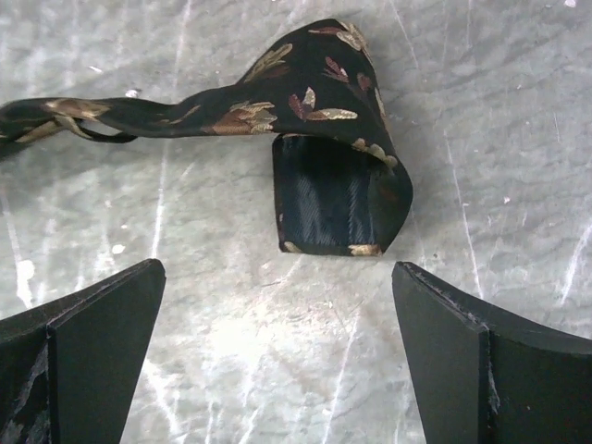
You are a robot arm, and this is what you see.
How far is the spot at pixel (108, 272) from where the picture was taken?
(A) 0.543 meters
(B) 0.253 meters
B
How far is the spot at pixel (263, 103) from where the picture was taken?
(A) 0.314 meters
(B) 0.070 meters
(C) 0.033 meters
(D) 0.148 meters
D
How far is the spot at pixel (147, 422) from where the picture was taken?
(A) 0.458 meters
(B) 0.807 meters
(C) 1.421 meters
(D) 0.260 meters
D
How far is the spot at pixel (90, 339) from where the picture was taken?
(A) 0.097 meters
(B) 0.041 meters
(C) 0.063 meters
A
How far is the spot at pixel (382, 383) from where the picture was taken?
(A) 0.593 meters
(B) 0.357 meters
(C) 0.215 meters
C
